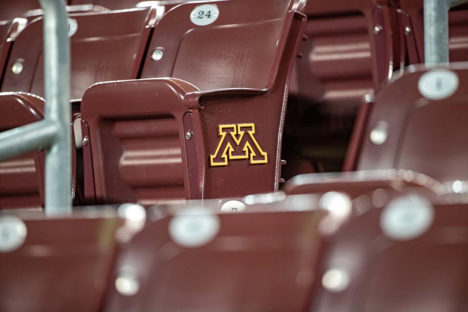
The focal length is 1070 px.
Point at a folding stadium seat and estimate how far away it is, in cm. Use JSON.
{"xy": [362, 182], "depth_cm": 261.2}
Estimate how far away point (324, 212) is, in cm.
235.4
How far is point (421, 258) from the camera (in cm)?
230.0
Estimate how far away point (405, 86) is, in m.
3.348
